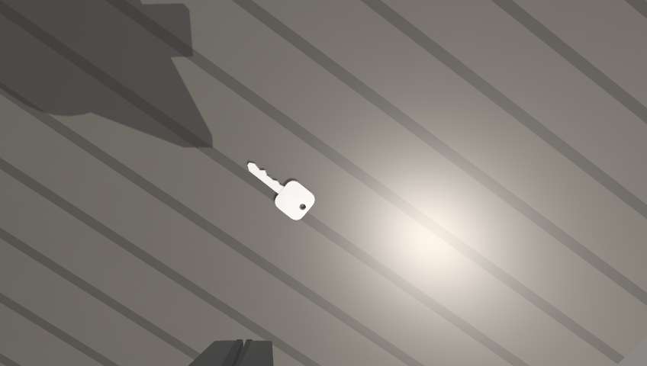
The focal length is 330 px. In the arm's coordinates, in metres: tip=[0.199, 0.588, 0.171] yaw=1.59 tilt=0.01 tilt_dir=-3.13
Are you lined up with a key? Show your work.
Key: at (287, 194)
Going straight down, the gripper lands at: (294, 220)
Gap right in the image ≈ -0.004 m
Gap up in the image ≈ 0.018 m
Image right, in the arm's axes = (cos(yaw), sin(yaw)) = (cos(1.59), sin(1.59)) = (-0.019, 1.000)
Image up, in the arm's axes = (-sin(yaw), cos(yaw)) = (-1.000, -0.019)
Move = gap right · image right + gap up · image up = -0.004 · (-0.019, 1.000) + 0.018 · (-1.000, -0.019) = (-0.018, -0.004) m
New position = tip + move = (0.199, 0.588) + (-0.018, -0.004) = (0.181, 0.584) m
Length of the move = √((-0.018)² + (-0.004)²) = 0.018 m
Lined up (within 0.02 m)? 0.018 < 0.02, so yes
